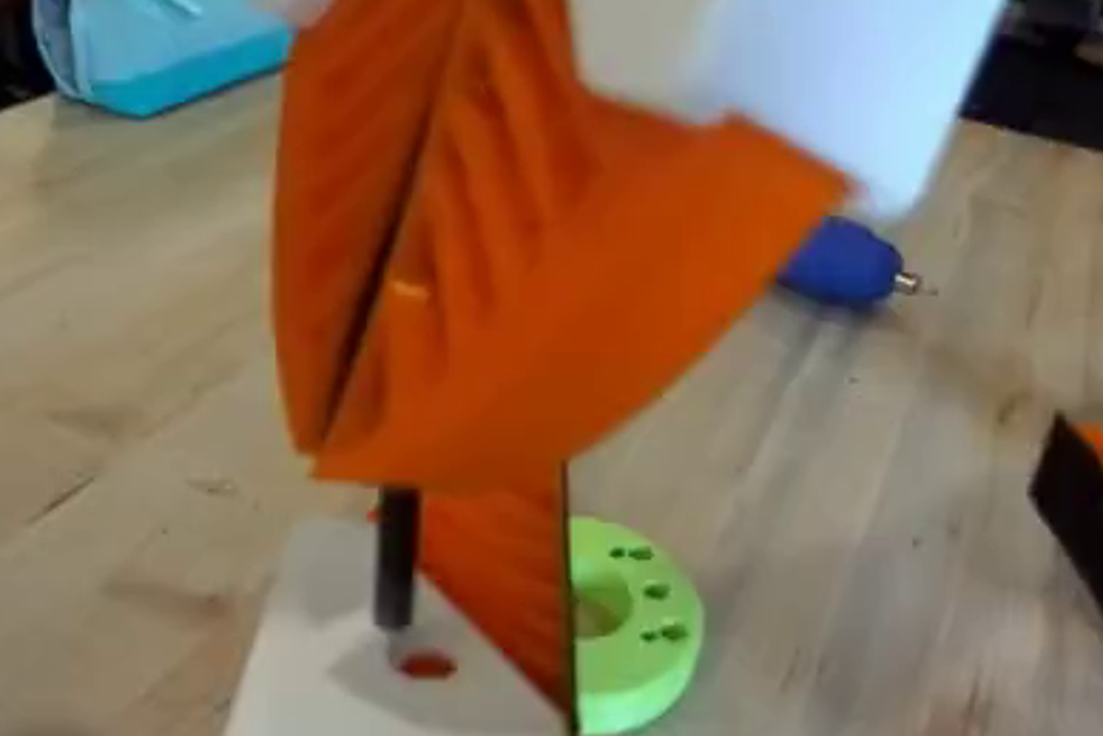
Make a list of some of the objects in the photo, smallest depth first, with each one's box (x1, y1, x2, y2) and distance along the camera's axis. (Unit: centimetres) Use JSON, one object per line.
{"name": "lime green ring", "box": [569, 517, 705, 736], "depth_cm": 33.7}
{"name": "blue screwdriver", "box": [779, 216, 924, 313], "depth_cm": 55.8}

